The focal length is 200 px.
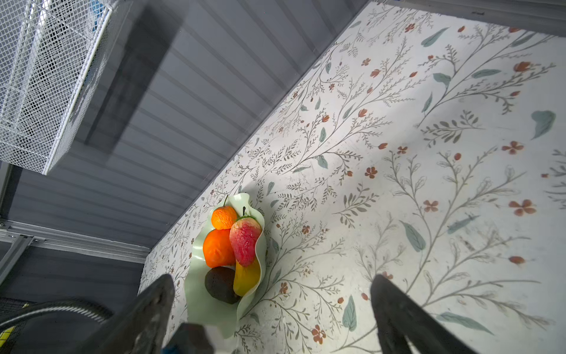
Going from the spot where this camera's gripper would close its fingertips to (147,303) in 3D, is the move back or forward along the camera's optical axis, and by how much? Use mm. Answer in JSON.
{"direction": "back", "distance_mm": 20}

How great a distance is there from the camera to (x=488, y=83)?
220 mm

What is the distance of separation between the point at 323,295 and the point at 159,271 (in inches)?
25.14

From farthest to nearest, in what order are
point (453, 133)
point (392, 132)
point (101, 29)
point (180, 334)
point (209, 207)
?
point (209, 207)
point (101, 29)
point (392, 132)
point (453, 133)
point (180, 334)

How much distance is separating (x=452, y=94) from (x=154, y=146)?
66.6 centimetres

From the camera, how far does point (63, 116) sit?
365mm

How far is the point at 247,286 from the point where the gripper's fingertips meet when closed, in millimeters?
255

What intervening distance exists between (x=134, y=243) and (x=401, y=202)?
1.00 meters

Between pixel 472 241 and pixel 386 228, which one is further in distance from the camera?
pixel 386 228

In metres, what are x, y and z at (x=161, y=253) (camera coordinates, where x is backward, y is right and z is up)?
(-0.742, -0.417, -0.283)

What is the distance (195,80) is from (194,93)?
0.03 m

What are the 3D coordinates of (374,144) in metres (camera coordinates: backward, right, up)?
(-0.291, 0.149, 0.038)

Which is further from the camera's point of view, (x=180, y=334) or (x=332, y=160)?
(x=332, y=160)

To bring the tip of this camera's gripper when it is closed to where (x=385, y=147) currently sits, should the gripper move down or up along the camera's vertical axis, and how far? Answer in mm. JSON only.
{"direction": "up", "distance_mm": 83}

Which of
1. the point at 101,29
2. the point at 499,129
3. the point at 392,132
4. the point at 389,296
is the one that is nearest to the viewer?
the point at 389,296

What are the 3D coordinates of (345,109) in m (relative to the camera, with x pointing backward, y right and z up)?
(-0.358, 0.131, 0.105)

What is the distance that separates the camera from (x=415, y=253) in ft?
0.69

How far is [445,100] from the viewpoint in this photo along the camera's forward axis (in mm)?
245

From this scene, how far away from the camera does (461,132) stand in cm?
22.1

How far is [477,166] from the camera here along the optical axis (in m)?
0.20

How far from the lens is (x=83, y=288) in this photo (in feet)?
2.30

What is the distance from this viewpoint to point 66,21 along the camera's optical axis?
0.33m

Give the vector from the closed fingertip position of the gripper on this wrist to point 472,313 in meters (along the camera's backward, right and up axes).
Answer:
(-0.072, 0.169, -0.060)

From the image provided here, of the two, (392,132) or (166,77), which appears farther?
(166,77)

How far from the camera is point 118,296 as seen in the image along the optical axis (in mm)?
752

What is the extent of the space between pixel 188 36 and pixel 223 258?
0.45 m

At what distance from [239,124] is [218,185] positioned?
0.19 meters
